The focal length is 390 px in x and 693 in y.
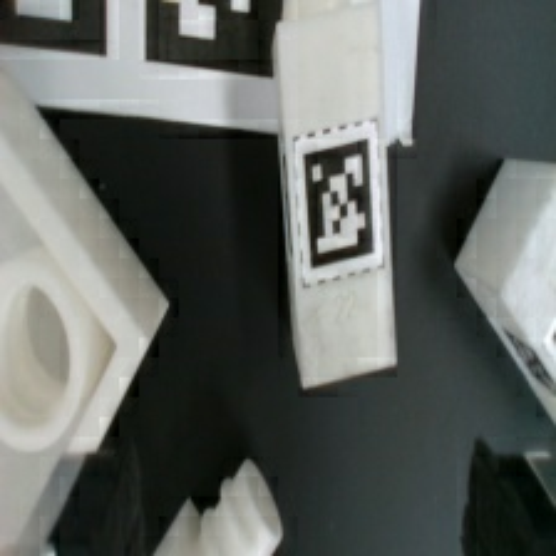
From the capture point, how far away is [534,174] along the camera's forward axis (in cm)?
13.2

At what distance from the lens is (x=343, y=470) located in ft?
0.519

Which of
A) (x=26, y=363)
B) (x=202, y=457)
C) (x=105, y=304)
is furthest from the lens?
(x=202, y=457)

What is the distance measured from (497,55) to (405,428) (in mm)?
87

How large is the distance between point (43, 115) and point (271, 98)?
3.12 inches

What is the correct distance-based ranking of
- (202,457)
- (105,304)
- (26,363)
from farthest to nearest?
(202,457) > (26,363) > (105,304)

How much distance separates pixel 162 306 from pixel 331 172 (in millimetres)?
66

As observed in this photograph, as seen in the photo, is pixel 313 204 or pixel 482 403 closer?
pixel 313 204

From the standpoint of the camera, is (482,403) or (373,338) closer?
(373,338)

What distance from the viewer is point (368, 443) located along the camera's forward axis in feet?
0.518

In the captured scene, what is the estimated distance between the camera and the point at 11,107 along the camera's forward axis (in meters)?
0.122

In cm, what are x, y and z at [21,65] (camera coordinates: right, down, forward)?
(-8.9, -4.0, 13.4)

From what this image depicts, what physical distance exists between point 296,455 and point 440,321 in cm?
6.4

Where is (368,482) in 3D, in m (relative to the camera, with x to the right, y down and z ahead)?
(0.035, 0.048, 0.160)

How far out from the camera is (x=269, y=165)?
144 mm

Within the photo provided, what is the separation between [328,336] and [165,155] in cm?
6.9

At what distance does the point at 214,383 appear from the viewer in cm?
15.0

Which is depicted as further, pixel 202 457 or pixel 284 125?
pixel 202 457

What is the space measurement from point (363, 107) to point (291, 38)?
24 mm

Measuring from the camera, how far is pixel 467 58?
0.146 meters

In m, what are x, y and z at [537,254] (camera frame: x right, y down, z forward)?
(0.081, -0.003, 0.125)

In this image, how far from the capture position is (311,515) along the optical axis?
159 millimetres

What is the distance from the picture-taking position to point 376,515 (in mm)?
161
